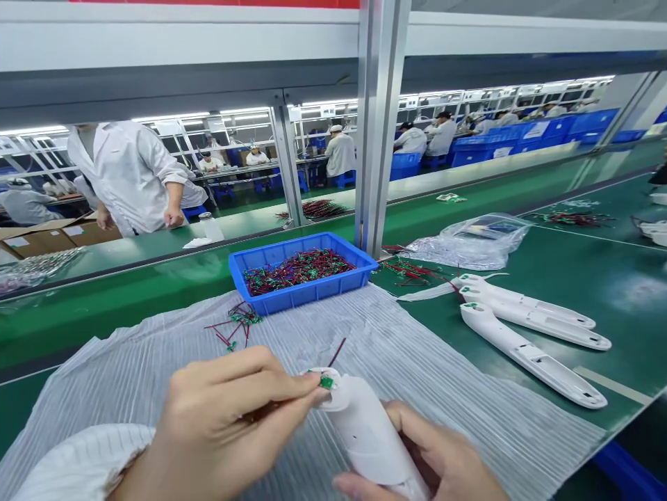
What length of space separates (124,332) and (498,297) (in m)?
0.593

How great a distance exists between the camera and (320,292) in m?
0.390

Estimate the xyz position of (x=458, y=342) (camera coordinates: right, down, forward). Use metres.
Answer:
(0.157, 0.161, 0.340)

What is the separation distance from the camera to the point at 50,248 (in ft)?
3.894

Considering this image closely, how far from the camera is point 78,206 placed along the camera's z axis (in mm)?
2525

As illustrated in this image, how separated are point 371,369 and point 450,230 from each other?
0.392 metres

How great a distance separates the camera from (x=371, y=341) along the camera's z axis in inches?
12.96

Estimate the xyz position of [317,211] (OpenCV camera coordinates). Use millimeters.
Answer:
(-61, -194, 825)

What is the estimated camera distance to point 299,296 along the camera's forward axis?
0.371 meters

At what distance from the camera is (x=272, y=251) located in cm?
47.2

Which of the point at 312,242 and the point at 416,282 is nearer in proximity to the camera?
the point at 416,282

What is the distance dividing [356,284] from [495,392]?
223 millimetres

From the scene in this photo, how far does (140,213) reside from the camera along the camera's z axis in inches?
32.39

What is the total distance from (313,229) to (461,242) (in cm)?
42.6

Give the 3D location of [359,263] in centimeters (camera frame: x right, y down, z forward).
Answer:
(4.5, 3.2, 44.4)

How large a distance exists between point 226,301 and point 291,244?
0.210 m

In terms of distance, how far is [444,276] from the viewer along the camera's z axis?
475mm

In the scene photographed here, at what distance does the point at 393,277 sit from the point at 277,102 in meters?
0.586

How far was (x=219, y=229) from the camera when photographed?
2.172 feet
